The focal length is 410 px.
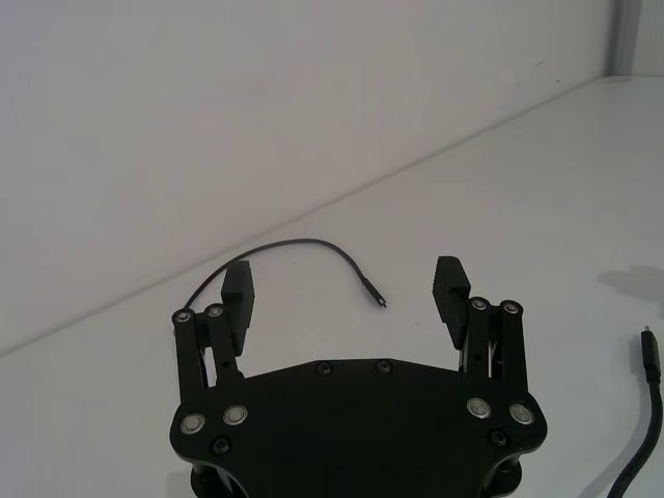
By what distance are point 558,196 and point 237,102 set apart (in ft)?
1.331

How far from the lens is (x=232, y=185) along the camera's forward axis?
50.5cm

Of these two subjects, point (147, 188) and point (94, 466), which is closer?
point (94, 466)

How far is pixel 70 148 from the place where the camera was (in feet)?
1.290

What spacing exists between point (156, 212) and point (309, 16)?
0.293m

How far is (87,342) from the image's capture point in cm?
46.9

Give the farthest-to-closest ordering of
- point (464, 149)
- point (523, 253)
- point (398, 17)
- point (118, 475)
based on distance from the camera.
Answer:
point (464, 149), point (398, 17), point (523, 253), point (118, 475)

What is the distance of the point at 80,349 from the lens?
18.25 inches

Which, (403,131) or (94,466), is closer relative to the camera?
(94,466)

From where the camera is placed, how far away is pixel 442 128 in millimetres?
684

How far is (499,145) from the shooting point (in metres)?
0.680

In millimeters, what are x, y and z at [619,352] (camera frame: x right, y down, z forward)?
(220, 77, 307)

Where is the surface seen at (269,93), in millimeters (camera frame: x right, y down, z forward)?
(-74, -187, 487)

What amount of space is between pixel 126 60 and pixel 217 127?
0.109 meters

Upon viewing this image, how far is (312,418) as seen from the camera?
113 mm

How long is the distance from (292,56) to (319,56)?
0.126 feet

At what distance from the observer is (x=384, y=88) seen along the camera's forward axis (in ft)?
1.909

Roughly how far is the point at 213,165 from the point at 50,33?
7.40 inches

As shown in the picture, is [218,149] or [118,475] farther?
[218,149]

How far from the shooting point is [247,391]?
0.121 meters

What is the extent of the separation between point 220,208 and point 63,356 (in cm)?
24.5

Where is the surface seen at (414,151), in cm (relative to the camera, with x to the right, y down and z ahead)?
(13.6, -16.1, 66.4)

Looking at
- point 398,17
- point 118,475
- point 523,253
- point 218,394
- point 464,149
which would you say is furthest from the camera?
point 464,149
